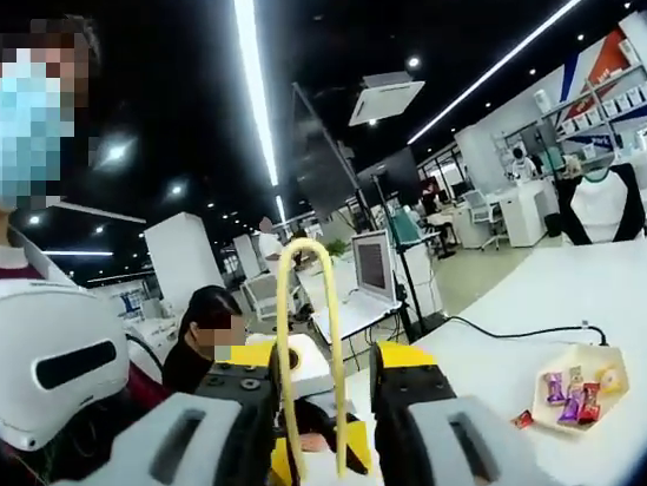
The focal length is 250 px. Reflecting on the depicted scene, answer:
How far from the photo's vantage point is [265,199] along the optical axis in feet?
17.119

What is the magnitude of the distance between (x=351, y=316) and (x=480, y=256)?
3.254 meters

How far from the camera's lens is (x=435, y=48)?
222.1 centimetres

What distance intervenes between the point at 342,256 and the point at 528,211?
2.661 metres

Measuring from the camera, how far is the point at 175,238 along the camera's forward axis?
4336 millimetres

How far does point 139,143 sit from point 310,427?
130.72 inches

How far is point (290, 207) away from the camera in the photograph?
528.8 cm

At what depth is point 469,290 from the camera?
2.333m

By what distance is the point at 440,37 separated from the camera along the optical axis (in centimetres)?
197.8

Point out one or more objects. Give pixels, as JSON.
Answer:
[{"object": "candy tray", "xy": [580, 388]}]

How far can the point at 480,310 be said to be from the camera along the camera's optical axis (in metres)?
0.674

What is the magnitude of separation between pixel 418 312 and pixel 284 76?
2.750 metres

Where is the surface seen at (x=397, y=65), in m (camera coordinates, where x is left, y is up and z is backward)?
(-0.970, 2.297, -2.520)

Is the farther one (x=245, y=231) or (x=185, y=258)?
(x=245, y=231)

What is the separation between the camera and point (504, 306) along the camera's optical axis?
24.11 inches

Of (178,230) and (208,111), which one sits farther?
(178,230)

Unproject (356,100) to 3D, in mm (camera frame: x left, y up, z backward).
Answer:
(-418, 1796, -2761)

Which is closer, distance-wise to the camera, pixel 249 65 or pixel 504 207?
pixel 249 65
